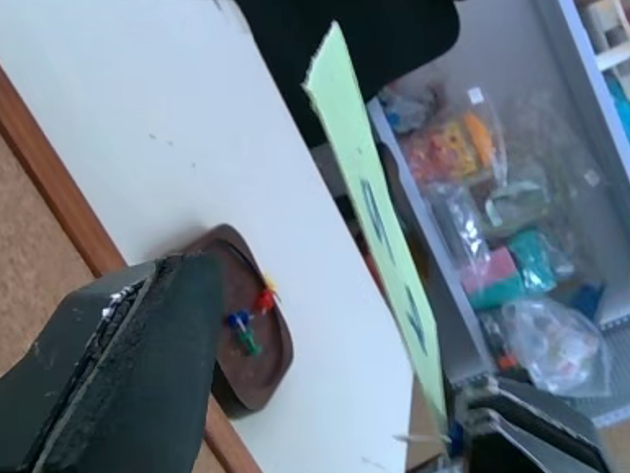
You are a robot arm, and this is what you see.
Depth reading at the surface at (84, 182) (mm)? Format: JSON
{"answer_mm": 284}
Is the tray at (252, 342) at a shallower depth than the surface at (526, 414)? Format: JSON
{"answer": false}
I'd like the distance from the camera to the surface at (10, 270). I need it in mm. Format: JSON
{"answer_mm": 215}
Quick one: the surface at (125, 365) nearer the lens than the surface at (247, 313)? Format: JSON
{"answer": true}
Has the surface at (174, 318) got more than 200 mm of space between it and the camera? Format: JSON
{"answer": false}
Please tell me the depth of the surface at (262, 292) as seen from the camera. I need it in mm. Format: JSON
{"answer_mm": 397}
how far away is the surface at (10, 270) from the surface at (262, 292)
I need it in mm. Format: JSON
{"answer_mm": 195}
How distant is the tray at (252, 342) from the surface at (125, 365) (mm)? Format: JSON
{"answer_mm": 293}
